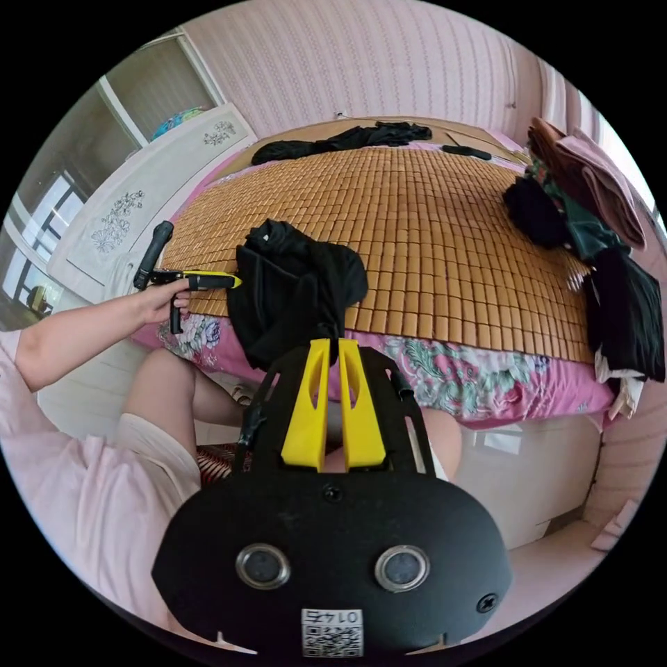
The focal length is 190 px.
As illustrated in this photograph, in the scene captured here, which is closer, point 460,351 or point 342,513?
point 342,513

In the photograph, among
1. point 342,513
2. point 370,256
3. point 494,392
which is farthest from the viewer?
point 370,256

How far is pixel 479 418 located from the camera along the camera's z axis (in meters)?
0.266

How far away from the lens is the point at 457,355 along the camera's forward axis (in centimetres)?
27.5

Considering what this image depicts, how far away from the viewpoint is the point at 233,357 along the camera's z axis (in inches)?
14.95

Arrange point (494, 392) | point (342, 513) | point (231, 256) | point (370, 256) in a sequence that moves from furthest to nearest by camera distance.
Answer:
point (231, 256)
point (370, 256)
point (494, 392)
point (342, 513)

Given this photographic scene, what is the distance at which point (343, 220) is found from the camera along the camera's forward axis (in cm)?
43.3

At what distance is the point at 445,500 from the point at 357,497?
26mm

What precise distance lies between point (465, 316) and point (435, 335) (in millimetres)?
70

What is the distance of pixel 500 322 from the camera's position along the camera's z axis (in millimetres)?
270

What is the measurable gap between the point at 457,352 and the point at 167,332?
72.3 centimetres

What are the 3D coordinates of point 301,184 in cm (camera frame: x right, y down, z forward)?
(-12.3, -56.5, 56.7)

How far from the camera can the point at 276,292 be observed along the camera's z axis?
1.163ft

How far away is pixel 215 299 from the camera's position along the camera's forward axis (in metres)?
0.432

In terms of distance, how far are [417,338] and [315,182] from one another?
0.641 meters

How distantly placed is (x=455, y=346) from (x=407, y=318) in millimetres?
92

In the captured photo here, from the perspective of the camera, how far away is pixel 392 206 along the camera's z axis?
423mm

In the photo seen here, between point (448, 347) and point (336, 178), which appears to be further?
point (336, 178)

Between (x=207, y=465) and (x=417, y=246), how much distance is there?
24.66 inches

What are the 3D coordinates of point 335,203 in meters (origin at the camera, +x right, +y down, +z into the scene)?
(0.000, -0.385, 0.471)

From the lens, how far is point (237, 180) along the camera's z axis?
2.567ft

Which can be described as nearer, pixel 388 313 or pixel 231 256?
pixel 388 313

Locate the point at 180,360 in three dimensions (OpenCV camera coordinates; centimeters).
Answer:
(-42.9, 5.3, 44.3)
